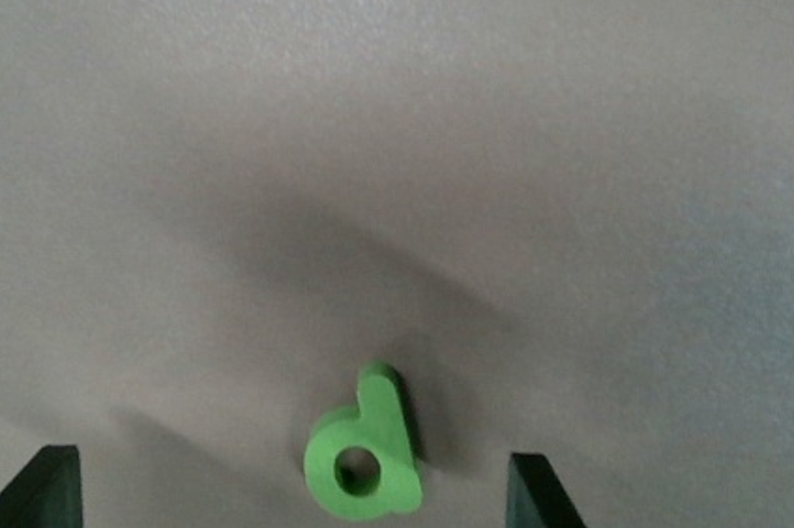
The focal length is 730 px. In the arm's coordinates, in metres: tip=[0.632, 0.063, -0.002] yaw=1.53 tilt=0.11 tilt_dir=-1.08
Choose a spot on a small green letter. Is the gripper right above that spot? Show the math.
Small green letter: at (375, 427)
Where the gripper would land: (297, 481)
Error right in the image ≈ 0.018 m
Error up in the image ≈ 0.017 m
Image right, in the arm's axes = (cos(yaw), sin(yaw)) = (cos(1.53), sin(1.53)) = (0.041, 0.999)
Image up, in the arm's axes = (-sin(yaw), cos(yaw)) = (-0.999, 0.041)
Move = error right * image right + error up * image up = 0.018 * (0.041, 0.999) + 0.017 * (-0.999, 0.041) = (-0.016, 0.019) m
Target = tip + move = (0.632, 0.063) + (-0.016, 0.019) = (0.616, 0.082) m
Distance to move = sqrt((-0.016)^2 + 0.019^2) = 0.025 m
Lined up (within 0.02 m)? 0.025 >= 0.02, so no
